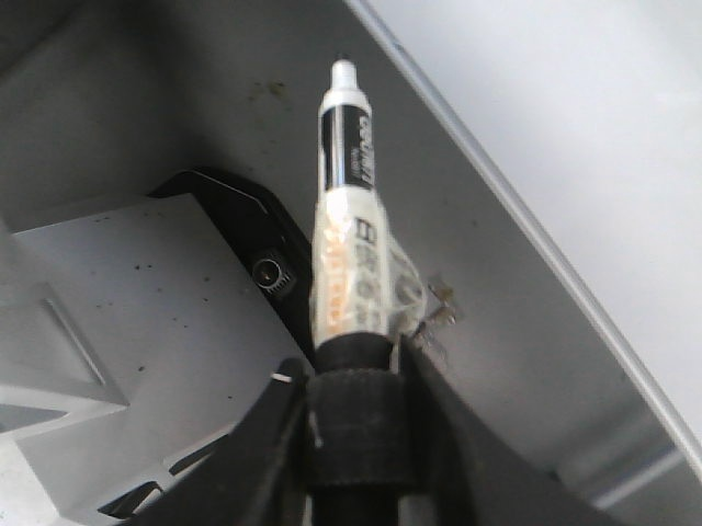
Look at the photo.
Prompt: What's the distance from my viewpoint to the point at (x=21, y=133) in metres?
Response: 1.153 meters.

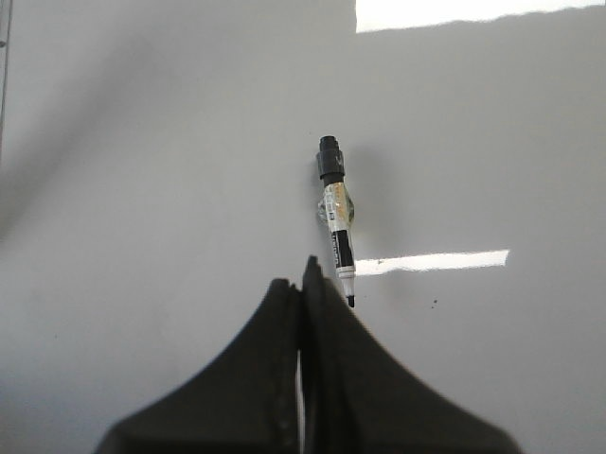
Prompt: What's the distance from my viewpoint to the point at (x=169, y=317) in metres?
Response: 0.374 meters.

